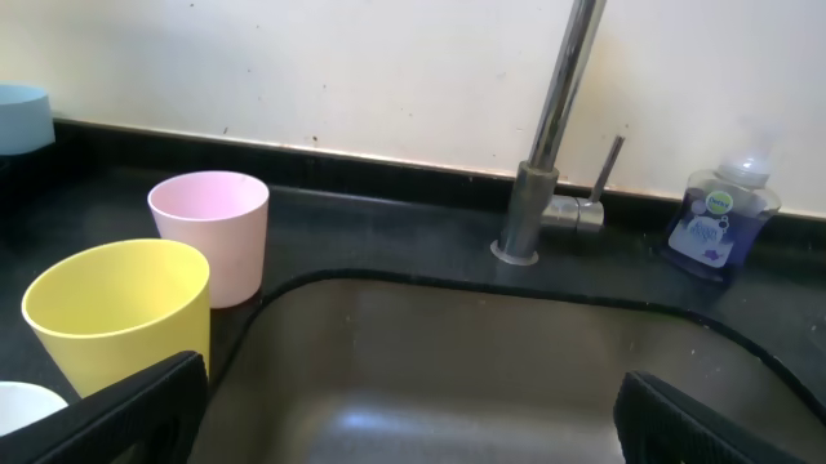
How far does the hand need to go straight ahead to be even with the yellow cup at (116, 304)? Answer: Estimated 11.2cm.
How far in front of the end effector tip, along its axis, is the faucet at (540, 208)? Answer: 27.5cm or so.
Give the lateral move that would center the gripper on the faucet at (540, 208). Answer: About 10.9cm to the right, I think.
Current distance from fingertips to the soap bottle at (729, 205)? Answer: About 42.9cm.
How far must the arm move sideways so the gripper is aligned with the yellow cup at (116, 304)? Answer: 16.4cm to the left or so.
